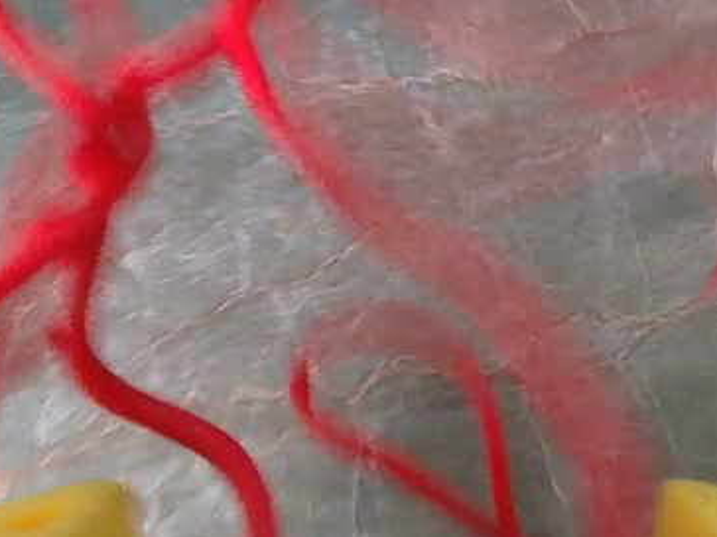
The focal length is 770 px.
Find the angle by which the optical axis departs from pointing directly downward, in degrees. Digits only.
26
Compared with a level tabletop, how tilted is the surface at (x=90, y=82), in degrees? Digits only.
4
